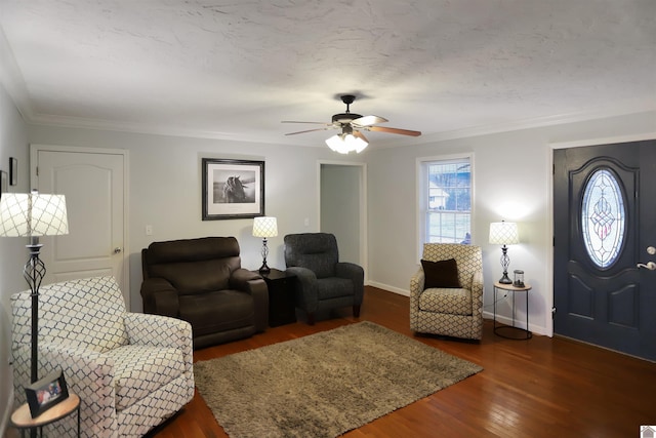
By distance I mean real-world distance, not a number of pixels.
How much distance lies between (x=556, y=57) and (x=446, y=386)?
2393 mm

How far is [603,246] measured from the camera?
371 cm

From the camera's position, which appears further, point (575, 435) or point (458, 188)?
point (458, 188)

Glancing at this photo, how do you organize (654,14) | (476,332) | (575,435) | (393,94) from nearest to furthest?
(654,14) → (575,435) → (393,94) → (476,332)

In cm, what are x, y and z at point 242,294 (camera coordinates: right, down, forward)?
(-89, 79, 407)

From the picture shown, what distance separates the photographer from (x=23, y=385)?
2260 mm

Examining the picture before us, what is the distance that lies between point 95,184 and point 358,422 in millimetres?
3545

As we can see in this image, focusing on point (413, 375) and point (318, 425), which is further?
point (413, 375)

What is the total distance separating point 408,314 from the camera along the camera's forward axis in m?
4.83

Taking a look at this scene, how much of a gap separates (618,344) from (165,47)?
4452mm

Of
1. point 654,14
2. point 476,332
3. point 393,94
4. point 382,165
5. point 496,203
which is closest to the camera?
point 654,14

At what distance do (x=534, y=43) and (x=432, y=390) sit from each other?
7.92 ft

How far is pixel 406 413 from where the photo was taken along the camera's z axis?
265 centimetres

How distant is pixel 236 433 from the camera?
2.41 m

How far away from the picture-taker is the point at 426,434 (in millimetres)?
2424

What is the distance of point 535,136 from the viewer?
4.10 metres

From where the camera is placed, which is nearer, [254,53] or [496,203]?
[254,53]

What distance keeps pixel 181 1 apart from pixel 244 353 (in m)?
2.96

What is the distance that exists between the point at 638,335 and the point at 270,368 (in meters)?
3.31

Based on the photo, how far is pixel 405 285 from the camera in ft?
18.6

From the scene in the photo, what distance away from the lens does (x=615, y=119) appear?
3.55 metres

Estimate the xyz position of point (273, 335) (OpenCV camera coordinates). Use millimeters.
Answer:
(-582, 1240, 4133)

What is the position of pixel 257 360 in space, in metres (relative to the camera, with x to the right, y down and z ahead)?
(-0.63, 1.26, 3.47)
